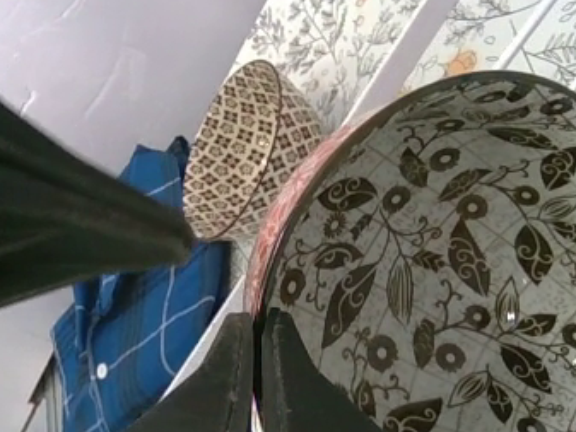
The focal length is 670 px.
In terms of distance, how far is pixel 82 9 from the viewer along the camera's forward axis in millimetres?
591

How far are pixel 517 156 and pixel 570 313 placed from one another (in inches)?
1.96

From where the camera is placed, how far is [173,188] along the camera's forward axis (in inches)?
22.26

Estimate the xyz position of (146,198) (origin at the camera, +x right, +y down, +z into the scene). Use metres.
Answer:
(-0.043, -0.005, 0.200)

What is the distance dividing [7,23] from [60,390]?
405 millimetres

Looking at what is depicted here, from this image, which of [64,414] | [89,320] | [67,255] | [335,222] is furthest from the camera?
[64,414]

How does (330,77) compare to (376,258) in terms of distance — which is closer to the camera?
(376,258)

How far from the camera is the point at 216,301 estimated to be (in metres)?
0.47

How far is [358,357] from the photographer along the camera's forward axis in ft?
0.62

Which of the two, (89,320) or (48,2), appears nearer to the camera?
(48,2)

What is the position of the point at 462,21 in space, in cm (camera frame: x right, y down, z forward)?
(9.3, -10.4, 36.6)

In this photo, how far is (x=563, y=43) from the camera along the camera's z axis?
0.30m

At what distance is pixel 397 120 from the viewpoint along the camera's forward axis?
17.2cm

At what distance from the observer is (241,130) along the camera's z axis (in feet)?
1.53

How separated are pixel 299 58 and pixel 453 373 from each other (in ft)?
1.15

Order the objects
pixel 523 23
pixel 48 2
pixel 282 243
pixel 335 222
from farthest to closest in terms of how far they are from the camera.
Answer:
pixel 48 2 → pixel 523 23 → pixel 335 222 → pixel 282 243

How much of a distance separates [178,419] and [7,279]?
0.476ft

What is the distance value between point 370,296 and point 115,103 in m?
0.51

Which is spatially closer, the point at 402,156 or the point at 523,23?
the point at 402,156

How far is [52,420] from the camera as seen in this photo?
74.4 cm

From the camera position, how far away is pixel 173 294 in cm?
49.9

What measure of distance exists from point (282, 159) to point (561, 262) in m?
0.20

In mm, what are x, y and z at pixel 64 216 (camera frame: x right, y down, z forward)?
(-63, 0, 187)
